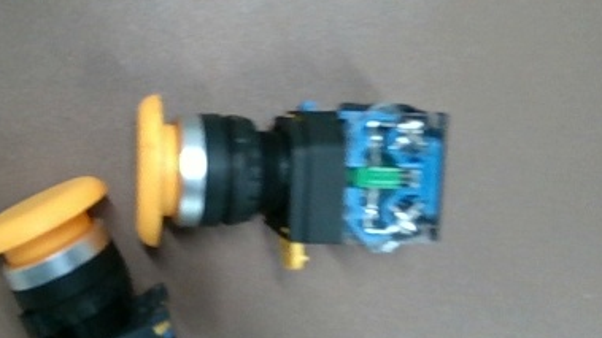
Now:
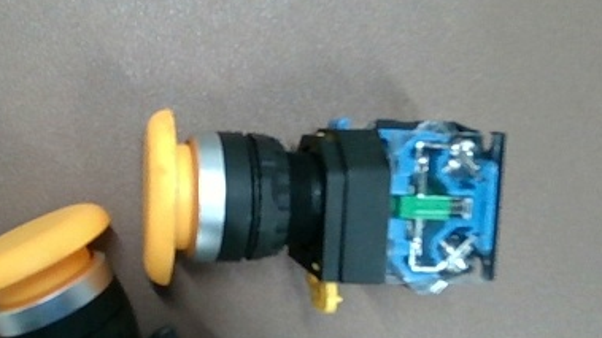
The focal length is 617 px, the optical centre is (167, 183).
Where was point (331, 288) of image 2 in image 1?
[297, 247]
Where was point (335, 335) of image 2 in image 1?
[306, 292]
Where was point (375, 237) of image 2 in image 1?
[334, 203]
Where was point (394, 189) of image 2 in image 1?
[351, 162]
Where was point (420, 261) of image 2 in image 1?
[374, 224]
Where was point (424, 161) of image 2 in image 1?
[378, 138]
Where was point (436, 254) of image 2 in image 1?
[387, 218]
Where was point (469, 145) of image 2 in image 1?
[417, 124]
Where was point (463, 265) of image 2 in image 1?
[413, 228]
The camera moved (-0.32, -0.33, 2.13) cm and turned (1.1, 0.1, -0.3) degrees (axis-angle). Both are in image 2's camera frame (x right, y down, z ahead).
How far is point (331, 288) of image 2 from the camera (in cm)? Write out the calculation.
Same point in image 1: (297, 247)
Lens distortion: small
Without the rotation = (297, 247) rotated by (-1.1, -0.1, 0.3) degrees = (296, 260)
Disparity in x = 296 − 331 = -35 px
Pixels from centre = 296 − 167 = 129 px
Depth = (focal length × move right − pixels from centre × move ahead) ÷ disparity = (617 × (-0.32) − 129 × 2.13) ÷ (-35) = (-197.44 − 274.77) ÷ (-35) = -472.21 ÷ (-35) = 13.5 cm
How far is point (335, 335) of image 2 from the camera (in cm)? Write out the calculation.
Same point in image 1: (306, 292)
Lens distortion: small
Without the rotation = (306, 292) rotated by (-1.1, -0.1, 0.3) degrees = (305, 305)
Disparity in x = 305 − 335 = -30 px
Pixels from centre = 305 − 167 = 138 px
Depth = (focal length × move right − pixels from centre × move ahead) ÷ disparity = (617 × (-0.32) − 138 × 2.13) ÷ (-30) = (-197.44 − 293.94) ÷ (-30) = -491.38 ÷ (-30) = 16.4 cm
